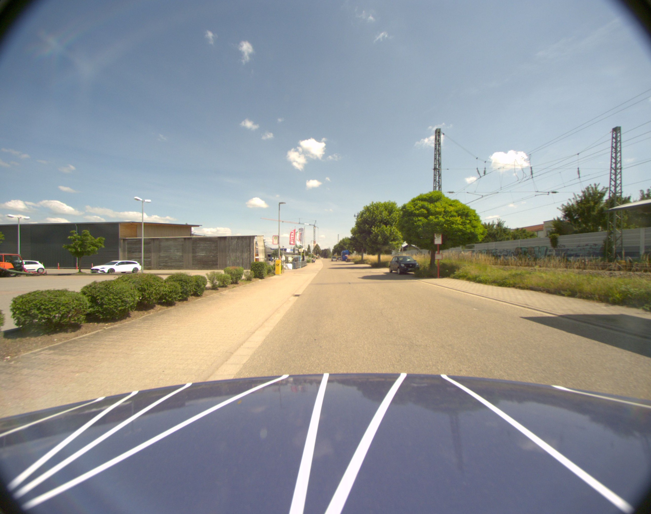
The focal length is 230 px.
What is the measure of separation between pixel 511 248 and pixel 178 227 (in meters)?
59.5

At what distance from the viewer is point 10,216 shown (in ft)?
77.6

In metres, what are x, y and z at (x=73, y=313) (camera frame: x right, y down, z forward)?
(-4.61, 0.99, 4.16)

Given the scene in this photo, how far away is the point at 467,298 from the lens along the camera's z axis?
28.8ft

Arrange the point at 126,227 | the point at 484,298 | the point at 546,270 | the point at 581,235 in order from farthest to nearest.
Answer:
the point at 126,227
the point at 581,235
the point at 546,270
the point at 484,298

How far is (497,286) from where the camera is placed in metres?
10.7

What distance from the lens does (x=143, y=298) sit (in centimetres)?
572

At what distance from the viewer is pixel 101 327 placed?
15.8 ft

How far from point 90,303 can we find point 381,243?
27886 mm

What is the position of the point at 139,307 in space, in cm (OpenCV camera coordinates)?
(-476, 121, 581)

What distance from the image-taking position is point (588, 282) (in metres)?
7.79

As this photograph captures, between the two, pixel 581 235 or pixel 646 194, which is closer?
pixel 646 194

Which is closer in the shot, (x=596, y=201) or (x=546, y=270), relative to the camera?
(x=546, y=270)

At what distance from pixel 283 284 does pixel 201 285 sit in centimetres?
632

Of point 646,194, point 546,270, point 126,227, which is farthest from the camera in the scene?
point 126,227

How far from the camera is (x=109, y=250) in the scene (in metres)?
36.0

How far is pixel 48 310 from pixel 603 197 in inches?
1672

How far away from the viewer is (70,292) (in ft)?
35.0

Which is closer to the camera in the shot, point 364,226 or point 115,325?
point 115,325

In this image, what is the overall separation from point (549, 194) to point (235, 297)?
89.2 feet

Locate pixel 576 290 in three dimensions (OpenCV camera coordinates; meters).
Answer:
(8.19, 1.00, 7.50)

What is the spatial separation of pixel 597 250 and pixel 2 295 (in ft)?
142

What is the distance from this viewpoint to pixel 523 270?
11563 millimetres
